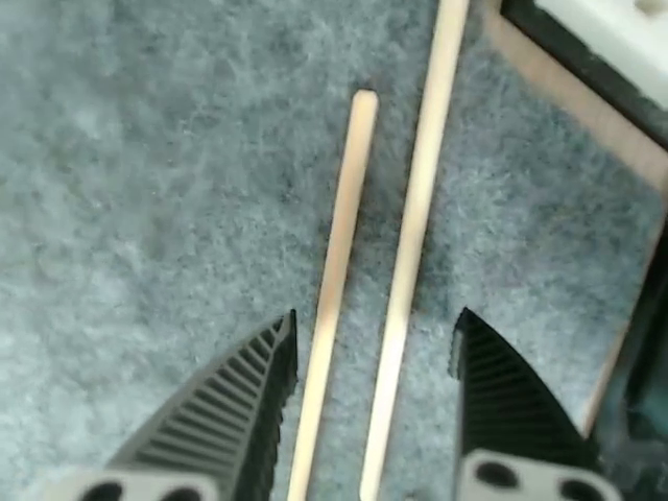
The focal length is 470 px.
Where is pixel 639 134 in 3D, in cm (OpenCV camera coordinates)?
(7.2, -2.8, 11.1)

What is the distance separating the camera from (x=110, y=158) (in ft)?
0.376

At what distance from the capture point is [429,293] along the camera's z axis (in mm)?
126

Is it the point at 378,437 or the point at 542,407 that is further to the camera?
the point at 378,437

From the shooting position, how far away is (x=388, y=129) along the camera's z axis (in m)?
0.111

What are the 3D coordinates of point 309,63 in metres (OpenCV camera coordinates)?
(-0.005, -0.042, 0.106)

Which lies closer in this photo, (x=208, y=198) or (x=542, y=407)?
(x=542, y=407)

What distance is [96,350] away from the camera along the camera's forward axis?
13.4cm

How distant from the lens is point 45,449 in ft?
0.485

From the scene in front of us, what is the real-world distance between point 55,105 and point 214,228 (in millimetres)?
46

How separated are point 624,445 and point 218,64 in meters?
0.156

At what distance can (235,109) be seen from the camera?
11.0 centimetres

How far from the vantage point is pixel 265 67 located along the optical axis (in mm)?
107

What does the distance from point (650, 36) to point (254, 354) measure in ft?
0.353

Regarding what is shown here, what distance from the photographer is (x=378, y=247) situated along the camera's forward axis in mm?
121

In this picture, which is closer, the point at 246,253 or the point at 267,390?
the point at 267,390

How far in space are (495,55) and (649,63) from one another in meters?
0.032

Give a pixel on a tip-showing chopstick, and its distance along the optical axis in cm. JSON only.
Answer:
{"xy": [344, 209], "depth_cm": 11.8}
